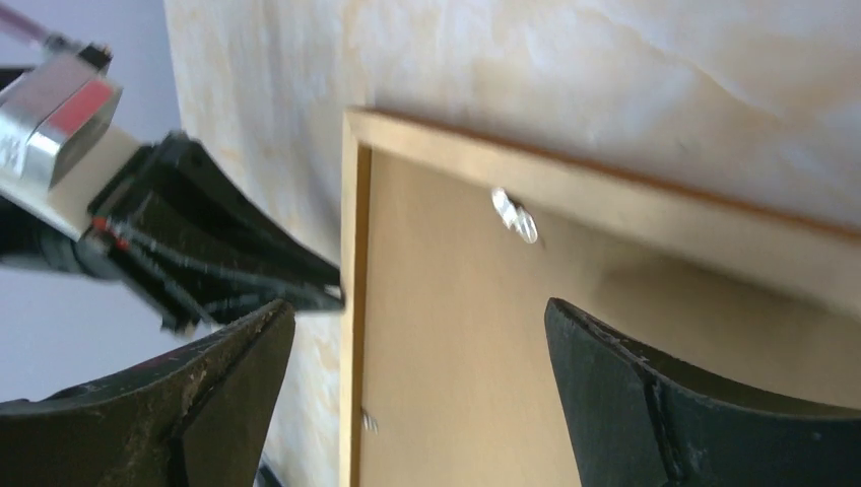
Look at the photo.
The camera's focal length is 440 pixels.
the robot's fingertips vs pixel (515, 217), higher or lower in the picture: lower
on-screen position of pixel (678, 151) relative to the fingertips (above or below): above
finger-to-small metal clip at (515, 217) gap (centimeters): 5.7
